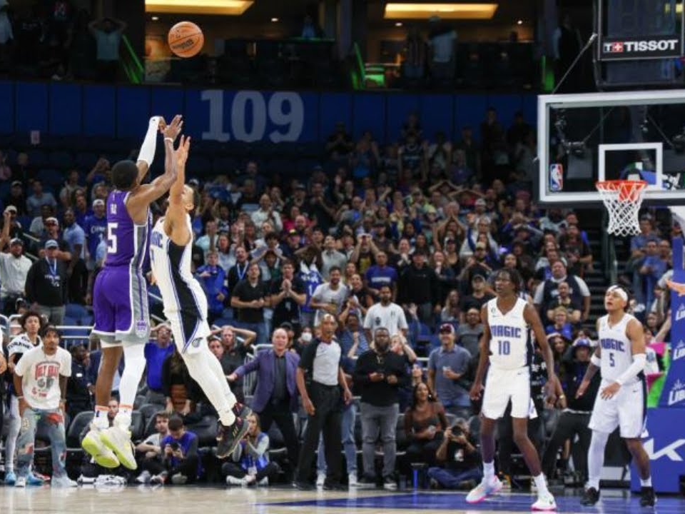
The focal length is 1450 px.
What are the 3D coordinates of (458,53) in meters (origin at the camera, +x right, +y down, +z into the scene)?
(2.55, -4.47, 32.06)

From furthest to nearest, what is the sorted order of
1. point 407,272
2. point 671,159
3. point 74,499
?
point 407,272 > point 671,159 > point 74,499

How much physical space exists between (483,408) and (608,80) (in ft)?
16.5

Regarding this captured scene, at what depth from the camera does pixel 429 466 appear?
19.3 metres

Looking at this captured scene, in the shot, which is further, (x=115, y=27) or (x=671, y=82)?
(x=115, y=27)

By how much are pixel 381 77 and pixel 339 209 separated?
27.4 feet

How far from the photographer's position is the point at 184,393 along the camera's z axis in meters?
19.3

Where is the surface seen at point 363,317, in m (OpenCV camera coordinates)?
(0.31, 0.88, 21.22)

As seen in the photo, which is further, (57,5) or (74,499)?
(57,5)

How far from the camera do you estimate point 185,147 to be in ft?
37.3

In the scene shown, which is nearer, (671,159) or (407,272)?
(671,159)

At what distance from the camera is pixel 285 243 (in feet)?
76.6

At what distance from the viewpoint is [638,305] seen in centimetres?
2152

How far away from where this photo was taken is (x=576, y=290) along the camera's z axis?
2166cm

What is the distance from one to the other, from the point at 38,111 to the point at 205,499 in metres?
15.5

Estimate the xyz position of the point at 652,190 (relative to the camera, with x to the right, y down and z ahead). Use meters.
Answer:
(3.76, -0.80, 17.71)

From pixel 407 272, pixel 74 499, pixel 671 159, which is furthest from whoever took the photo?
pixel 407 272

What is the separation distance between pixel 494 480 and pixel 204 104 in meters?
16.7

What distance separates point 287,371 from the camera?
62.9 feet

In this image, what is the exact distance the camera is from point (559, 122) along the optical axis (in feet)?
59.9

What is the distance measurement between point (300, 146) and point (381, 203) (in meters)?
5.86

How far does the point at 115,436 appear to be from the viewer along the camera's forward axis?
447 inches

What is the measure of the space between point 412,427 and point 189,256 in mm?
8310
